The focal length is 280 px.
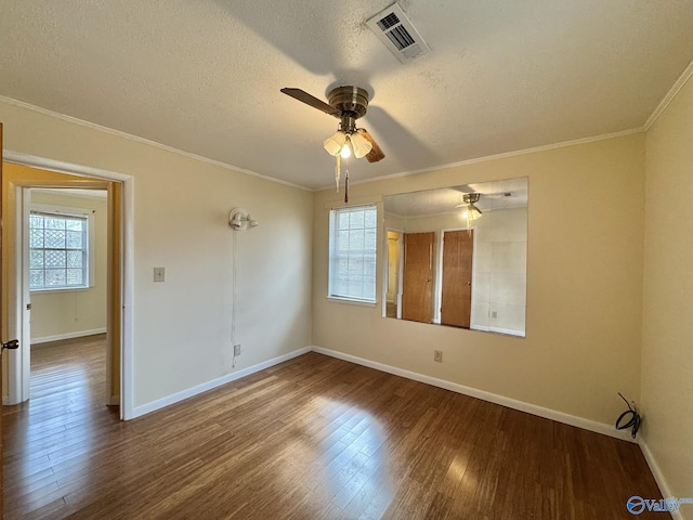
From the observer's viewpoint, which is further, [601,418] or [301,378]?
[301,378]

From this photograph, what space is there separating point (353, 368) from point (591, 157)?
10.6 feet

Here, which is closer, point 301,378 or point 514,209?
point 514,209

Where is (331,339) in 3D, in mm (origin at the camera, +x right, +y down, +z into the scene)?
(-211, 1150, 3975)

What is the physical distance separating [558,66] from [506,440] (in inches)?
99.8

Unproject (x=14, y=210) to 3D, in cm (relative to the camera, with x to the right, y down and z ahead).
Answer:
(-308, -46, 255)

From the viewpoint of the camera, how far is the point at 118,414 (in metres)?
2.45

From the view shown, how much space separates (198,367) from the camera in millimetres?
2863

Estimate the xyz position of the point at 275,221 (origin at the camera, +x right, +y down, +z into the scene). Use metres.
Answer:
(-0.94, -0.51, 3.64)

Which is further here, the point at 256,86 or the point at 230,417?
the point at 230,417

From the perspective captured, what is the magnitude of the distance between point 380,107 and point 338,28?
2.25ft

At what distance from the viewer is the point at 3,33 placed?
4.13 feet

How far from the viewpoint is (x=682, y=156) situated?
1565 millimetres

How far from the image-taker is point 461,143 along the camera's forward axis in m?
2.41

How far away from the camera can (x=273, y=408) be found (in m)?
2.58

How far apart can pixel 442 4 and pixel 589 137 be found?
1973 mm

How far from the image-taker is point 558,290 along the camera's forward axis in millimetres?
2420

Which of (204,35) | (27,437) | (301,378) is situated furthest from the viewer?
(301,378)

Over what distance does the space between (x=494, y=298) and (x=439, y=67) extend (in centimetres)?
216

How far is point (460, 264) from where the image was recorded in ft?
9.76

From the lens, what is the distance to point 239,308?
10.6 ft

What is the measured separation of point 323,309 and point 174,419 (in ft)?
7.04

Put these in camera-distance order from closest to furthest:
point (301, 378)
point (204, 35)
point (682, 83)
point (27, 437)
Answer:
point (204, 35) < point (682, 83) < point (27, 437) < point (301, 378)
